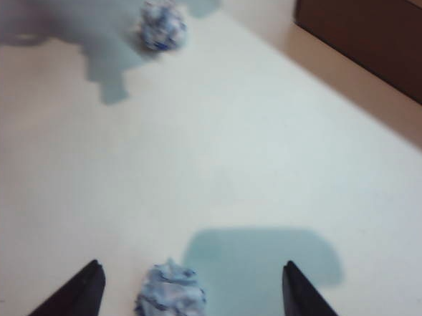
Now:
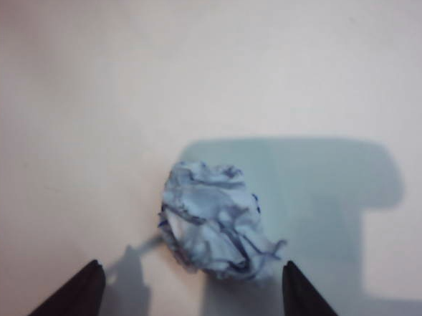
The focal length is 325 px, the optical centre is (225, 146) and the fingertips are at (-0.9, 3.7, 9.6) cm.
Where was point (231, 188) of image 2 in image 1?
[187, 285]
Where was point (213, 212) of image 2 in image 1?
[173, 301]
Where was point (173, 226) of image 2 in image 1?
[145, 311]
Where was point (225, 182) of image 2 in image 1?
[184, 280]
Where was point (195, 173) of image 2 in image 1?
[164, 273]
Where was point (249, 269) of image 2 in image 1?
out of view
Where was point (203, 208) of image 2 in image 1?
[166, 298]
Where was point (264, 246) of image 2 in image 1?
out of view
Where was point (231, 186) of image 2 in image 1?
[187, 283]
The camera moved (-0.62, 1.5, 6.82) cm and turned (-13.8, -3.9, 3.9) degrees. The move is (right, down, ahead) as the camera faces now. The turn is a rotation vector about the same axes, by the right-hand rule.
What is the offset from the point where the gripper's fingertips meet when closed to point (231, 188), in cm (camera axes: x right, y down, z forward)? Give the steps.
Match in image 1: (187, 285)
Lens distortion: small
With the camera's turn undone = (187, 285) rotated by (13.8, 3.9, -3.9) degrees = (217, 200)
Parallax in x = 217 − 231 = -14 px
Pixels from centre = 217 − 225 = -8 px
Depth = (focal length × move right − pixels from centre × move ahead) ÷ parallax = (325 × (-0.62) − (-8) × 6.82) ÷ (-14) = (-201.5 − (-54.56)) ÷ (-14) = -146.94 ÷ (-14) = 10.5 cm
Right of the camera = (x − centre x) × depth ÷ focal length = (231 − 225) × 10.5 ÷ 325 = 0.2 cm
Down from the camera = (y − centre y) × depth ÷ focal length = (188 − 146) × 10.5 ÷ 325 = 1.4 cm
Offset = (right, down, depth) − fingertips = (0.2, 1.4, 10.5) − (-0.9, 3.7, 9.6) = (1.1, -2.3, 0.9) cm
Between the fingers? no
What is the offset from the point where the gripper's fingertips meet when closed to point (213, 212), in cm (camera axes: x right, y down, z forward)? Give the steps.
Match in image 1: (173, 301)
Lens distortion: small
With the camera's turn undone = (173, 301) rotated by (13.8, 3.9, -3.9) degrees = (206, 215)
Parallax in x = 206 − 213 = -7 px, too small to triangulate
Depth ≈ 10.1 cm
Right of the camera = (x − centre x) × depth ÷ focal length = (213 − 225) × 10.1 ÷ 325 = -0.4 cm
Down from the camera = (y − centre y) × depth ÷ focal length = (212 − 146) × 10.1 ÷ 325 = 2.1 cm
Offset = (right, down, depth) − fingertips = (-0.4, 2.1, 10.1) − (-0.9, 3.7, 9.6) = (0.5, -1.6, 0.5) cm
Between the fingers? maybe
